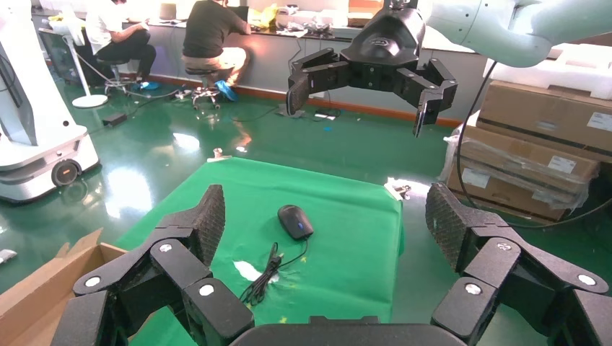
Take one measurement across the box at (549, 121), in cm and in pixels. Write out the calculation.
Real size ≈ 29.1 cm
Edge pixels: (543, 146), (559, 89)
Size in the image = √((559 − 543)² + (146 − 89)²) = 59 px
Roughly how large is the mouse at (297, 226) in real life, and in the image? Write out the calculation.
Real size ≈ 9.3 cm
Edge pixels: (285, 205), (305, 239)
Size in the image = √((305 − 285)² + (239 − 205)²) = 39 px
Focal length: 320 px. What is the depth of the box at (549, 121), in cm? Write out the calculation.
Depth = focal length × real size / size in the image = 320 × 29.1 / 59 = 157.8 cm
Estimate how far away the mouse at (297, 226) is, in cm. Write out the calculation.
Depth = focal length × real size / size in the image = 320 × 9.3 / 39 = 76.3 cm
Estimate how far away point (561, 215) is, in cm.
175.8
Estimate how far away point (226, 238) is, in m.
0.70
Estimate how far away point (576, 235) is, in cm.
176.7
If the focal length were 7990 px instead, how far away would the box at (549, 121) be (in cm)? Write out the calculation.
Depth = focal length × real size / size in the image = 7990 × 29.1 / 59 = 3940.8 cm
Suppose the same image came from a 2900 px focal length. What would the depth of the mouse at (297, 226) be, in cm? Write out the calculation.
Depth = focal length × real size / size in the image = 2900 × 9.3 / 39 = 691.5 cm
